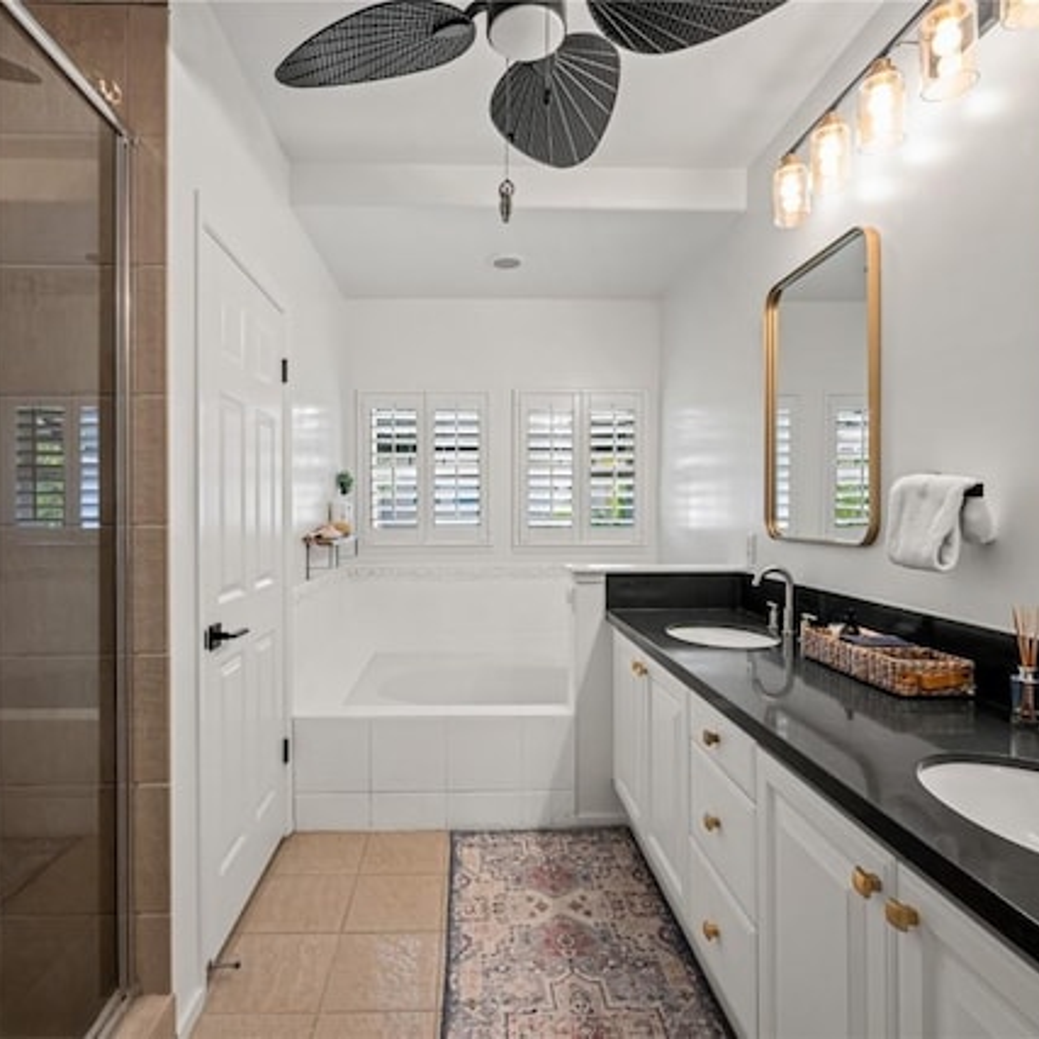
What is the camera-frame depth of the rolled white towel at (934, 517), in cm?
160.5
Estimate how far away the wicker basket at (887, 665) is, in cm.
153.4
